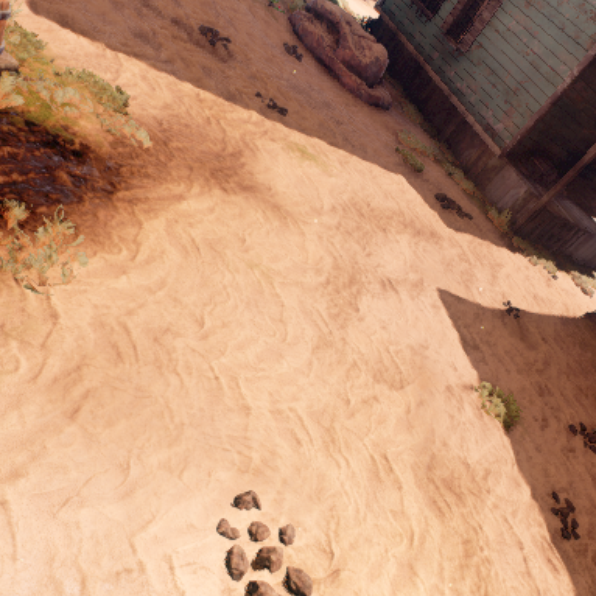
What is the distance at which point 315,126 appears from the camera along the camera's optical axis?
903 centimetres

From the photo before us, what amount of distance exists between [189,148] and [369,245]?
8.18 feet

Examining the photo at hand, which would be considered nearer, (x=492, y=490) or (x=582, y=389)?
(x=492, y=490)

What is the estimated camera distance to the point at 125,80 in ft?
21.2

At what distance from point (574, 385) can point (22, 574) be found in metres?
7.45

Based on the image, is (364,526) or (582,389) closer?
(364,526)

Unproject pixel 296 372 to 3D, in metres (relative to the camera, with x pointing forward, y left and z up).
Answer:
(4.25, -0.01, -0.66)

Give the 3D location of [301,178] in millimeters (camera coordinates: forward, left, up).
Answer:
(7134, -90, 1624)

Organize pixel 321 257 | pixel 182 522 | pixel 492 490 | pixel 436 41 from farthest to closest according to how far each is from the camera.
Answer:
1. pixel 436 41
2. pixel 321 257
3. pixel 492 490
4. pixel 182 522

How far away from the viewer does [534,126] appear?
37.4ft

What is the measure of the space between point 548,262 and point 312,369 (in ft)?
28.9

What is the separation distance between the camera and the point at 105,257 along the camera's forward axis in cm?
408

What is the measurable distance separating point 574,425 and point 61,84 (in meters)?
7.29

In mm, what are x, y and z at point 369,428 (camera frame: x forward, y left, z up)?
(4175, -634, -1143)

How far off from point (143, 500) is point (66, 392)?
2.63 feet

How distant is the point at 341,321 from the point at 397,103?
10.7m

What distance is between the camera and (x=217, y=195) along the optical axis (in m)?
5.57

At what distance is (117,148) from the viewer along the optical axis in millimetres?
5324

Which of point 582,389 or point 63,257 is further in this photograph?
point 582,389

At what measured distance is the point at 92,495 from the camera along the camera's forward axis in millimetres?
2732

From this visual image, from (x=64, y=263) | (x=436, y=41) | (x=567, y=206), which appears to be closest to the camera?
(x=64, y=263)

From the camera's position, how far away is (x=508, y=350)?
682cm

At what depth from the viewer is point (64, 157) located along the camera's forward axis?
4.82 m
